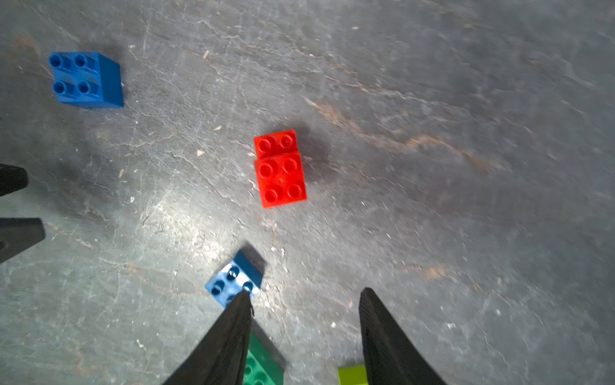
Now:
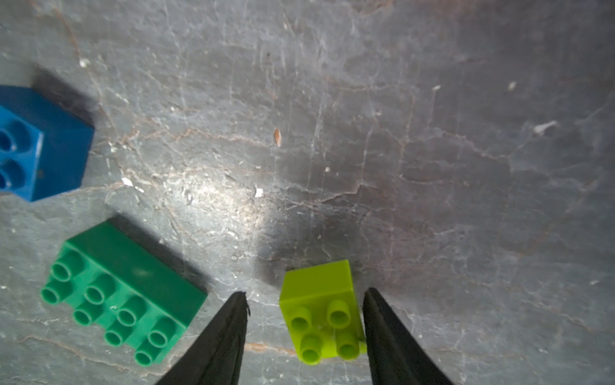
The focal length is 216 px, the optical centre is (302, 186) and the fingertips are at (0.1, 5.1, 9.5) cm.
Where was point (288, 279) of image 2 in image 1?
[338, 376]
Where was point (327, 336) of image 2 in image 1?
out of view
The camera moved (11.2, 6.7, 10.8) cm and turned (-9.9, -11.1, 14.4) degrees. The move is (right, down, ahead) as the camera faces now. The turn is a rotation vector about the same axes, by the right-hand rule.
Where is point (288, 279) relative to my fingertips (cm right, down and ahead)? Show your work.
In image 1: (338, 376)
Lens distortion: small
Corrected for the turn = (338, 376) rotated by (9.9, 11.1, -14.4) degrees = (416, 310)
Parallax in x = 416 - 288 = 128 px
Pixels from centre = 416 - 302 = 114 px
Depth = (focal length * move right - pixels from centre * move ahead) / parallax = (216 * 11.2 - 114 * 10.8) / 128 = (2419.2 - 1231.2) / 128 = 1188 / 128 = 9.3 cm
Right of the camera ~ -0.6 cm
Down from the camera ~ 3.7 cm
Offset = (right, down, depth) - fingertips = (-0.6, 3.7, 9.3) - (0.1, 5.1, 9.5) = (-0.7, -1.4, -0.2) cm
Between the fingers? maybe
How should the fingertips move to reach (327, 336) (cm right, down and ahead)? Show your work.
In image 1: out of view, so can't triangulate
Estimated depth ~ 8.8 cm
Right of the camera ~ 1.0 cm
Down from the camera ~ 5.7 cm
Offset = (right, down, depth) - fingertips = (1.0, 5.7, 8.8) - (0.1, 5.1, 9.5) = (0.9, 0.6, -0.7) cm
Between the fingers? yes
